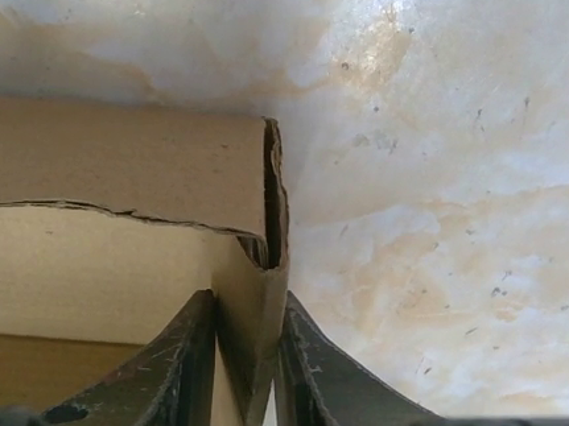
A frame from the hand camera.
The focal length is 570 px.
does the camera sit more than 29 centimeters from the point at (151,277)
no
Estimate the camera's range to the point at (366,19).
roughly 12.9 centimeters
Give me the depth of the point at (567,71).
roughly 13.8 centimeters
